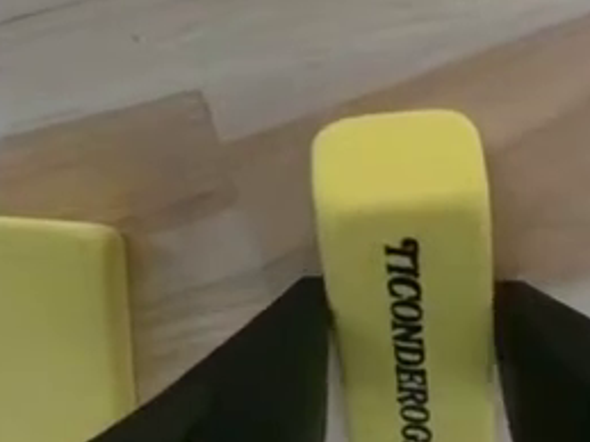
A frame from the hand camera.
The depth at the yellow eraser block seen at 395,310 is 9.8 cm.
The distance from the camera to pixel 233,119 is 9.9 cm.
The depth of pixel 253,301 exceeds that of pixel 338,67 by 2.2 cm.
The estimated depth of pixel 329,146 from the camera is 9.3 cm.
Out of pixel 390,228 and pixel 115,374, closest to the camera is pixel 390,228.
distance from pixel 329,146 to the yellow eraser block seen at 395,310 is roughly 2.4 cm
